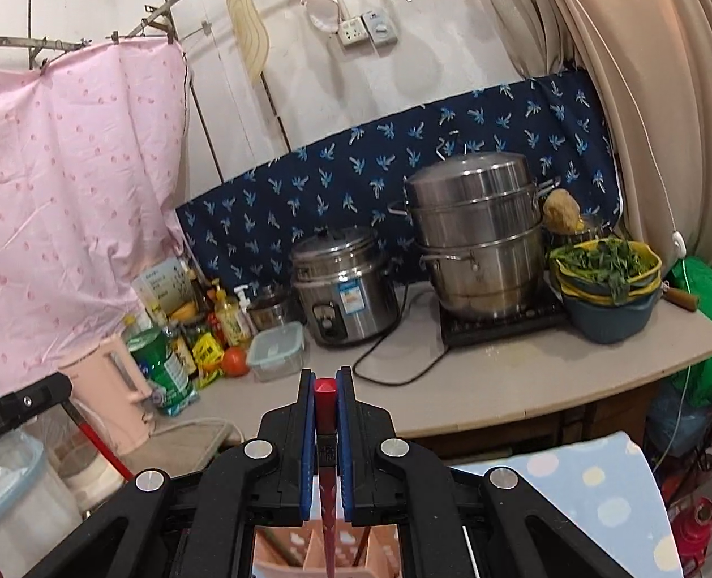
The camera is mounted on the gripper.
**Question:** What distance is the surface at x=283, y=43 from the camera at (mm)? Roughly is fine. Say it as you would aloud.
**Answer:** Nine hundred sixty-two millimetres.

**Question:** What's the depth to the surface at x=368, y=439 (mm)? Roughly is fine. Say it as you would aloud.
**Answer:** Eighty-four millimetres.

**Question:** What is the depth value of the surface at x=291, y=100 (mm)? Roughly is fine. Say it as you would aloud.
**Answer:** One thousand thirty-nine millimetres.

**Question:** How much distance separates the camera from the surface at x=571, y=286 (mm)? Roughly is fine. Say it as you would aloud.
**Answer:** Five hundred seventy-six millimetres.

